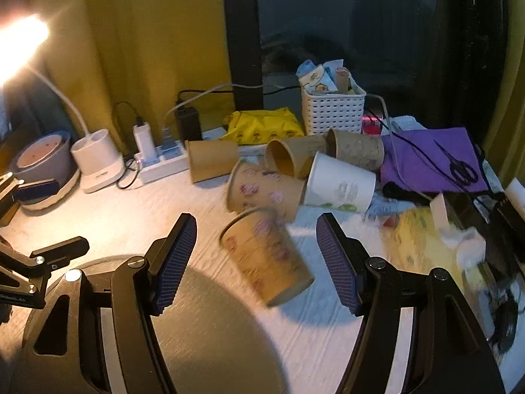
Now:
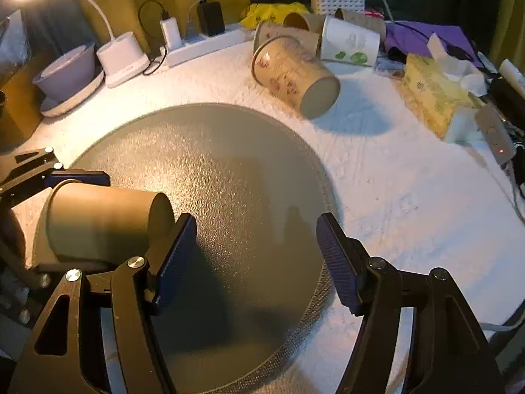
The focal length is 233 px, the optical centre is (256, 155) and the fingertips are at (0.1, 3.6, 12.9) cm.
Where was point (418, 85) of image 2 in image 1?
[408, 259]
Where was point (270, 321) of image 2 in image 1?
out of view
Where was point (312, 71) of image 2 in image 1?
[282, 275]
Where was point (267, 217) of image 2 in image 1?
out of view
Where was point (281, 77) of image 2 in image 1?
[249, 272]
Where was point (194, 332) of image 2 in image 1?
out of view
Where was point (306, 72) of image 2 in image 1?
[276, 276]
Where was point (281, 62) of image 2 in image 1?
[249, 254]
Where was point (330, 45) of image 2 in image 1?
[316, 195]
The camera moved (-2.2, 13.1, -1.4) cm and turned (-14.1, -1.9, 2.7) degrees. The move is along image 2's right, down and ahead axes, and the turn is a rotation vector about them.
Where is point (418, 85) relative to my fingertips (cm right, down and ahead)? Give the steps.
Match in image 1: (408, 259)
Lens distortion: too large to triangulate
Estimated depth ≈ 21.4 cm
Right of the camera ≈ 18.9 cm
Down from the camera ≈ -8.2 cm
Offset = (right, down, depth) − fingertips = (18.9, -8.2, 21.4) − (0.1, 3.6, 12.9) = (18.8, -11.8, 8.5) cm
Would closing now pinch that exact spot? no
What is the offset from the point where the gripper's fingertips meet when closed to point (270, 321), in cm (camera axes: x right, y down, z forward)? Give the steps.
Match in image 1: out of view, so can't triangulate
Estimated depth ≈ 11.4 cm
Right of the camera ≈ 0.9 cm
Down from the camera ≈ 9.9 cm
Offset = (right, down, depth) − fingertips = (0.9, 9.9, 11.4) − (0.1, 3.6, 12.9) = (0.8, 6.3, -1.5) cm
Would closing now pinch that exact spot? no
